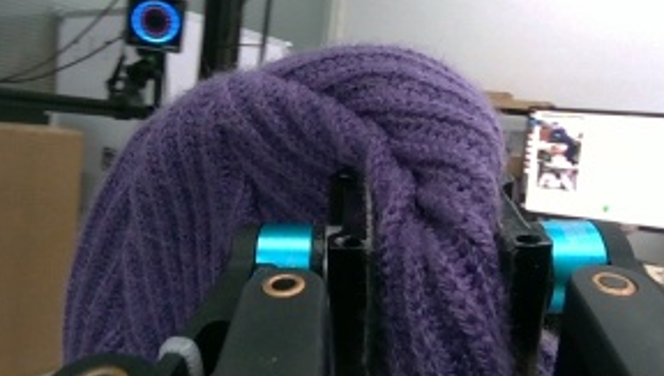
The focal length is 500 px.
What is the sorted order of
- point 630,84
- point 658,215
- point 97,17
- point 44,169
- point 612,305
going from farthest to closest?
point 630,84, point 97,17, point 44,169, point 658,215, point 612,305

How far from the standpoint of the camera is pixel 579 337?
65 millimetres

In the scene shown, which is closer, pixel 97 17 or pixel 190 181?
pixel 190 181

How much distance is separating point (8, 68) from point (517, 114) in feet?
8.89

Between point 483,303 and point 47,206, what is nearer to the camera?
point 483,303

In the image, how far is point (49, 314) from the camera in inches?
78.52

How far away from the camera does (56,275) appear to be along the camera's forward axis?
1.98 m

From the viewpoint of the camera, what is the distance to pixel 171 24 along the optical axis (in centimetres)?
115.6

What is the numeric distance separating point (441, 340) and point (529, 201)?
1.71 metres

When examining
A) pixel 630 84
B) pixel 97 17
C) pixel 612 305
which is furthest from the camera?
pixel 630 84

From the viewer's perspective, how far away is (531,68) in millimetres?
3067

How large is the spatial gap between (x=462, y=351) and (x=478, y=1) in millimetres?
3562

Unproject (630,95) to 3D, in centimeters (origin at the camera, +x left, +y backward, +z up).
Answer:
(-169.5, -272.3, 52.3)

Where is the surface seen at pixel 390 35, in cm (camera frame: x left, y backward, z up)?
(-44.1, -368.8, 112.8)

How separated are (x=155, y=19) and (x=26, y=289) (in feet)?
4.22

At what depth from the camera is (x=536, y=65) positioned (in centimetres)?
304.7

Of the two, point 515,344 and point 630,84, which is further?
point 630,84

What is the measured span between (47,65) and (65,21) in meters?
0.23

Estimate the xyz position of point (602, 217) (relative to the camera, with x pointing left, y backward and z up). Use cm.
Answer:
(-87.2, -155.4, -9.7)

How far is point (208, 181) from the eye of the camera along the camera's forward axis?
9.4cm

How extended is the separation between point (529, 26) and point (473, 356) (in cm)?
339.4

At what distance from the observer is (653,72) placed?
104.32 inches

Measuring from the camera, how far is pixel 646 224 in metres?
1.50
